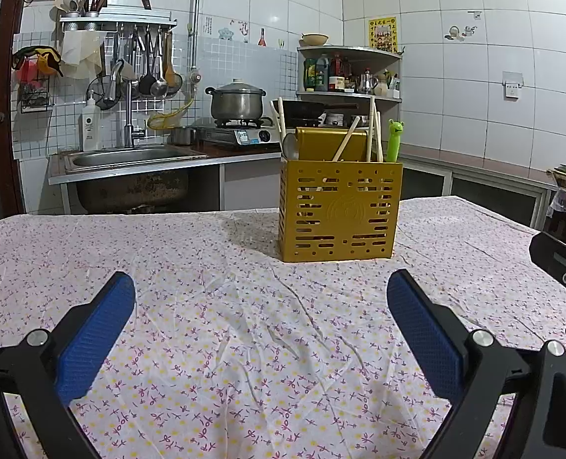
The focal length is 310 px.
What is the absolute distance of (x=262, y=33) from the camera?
1.638 m

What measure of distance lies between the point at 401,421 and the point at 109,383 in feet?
0.676

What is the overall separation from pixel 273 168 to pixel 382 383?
1.195m

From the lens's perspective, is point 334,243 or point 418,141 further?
point 418,141

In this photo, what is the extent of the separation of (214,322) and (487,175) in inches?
54.30

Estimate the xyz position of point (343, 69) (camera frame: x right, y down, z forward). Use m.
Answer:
(0.437, -1.078, 1.869)

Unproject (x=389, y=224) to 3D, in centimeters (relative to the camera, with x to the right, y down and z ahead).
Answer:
(14.2, -0.4, 39.2)

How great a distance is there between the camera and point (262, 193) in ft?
4.381

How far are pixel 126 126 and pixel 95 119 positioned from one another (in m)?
0.165

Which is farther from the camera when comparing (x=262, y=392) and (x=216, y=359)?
(x=216, y=359)

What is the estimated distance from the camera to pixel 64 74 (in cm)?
89.5

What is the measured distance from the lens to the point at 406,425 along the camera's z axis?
0.542ft

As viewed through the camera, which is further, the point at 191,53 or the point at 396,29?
the point at 396,29

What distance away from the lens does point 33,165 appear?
104.7cm

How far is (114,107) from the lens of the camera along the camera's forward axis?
3.967 feet

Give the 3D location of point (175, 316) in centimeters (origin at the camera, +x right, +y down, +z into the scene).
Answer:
(-9.9, 8.5, 26.9)

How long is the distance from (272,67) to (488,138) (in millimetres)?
1475

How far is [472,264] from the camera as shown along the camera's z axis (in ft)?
1.227

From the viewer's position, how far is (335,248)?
0.393m

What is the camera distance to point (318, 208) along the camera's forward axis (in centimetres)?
37.1

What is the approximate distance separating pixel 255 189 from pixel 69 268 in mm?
1018

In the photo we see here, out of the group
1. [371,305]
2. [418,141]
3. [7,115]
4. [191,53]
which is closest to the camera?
[371,305]

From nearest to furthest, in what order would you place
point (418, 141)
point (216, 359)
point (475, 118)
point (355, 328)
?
point (216, 359) → point (355, 328) → point (475, 118) → point (418, 141)
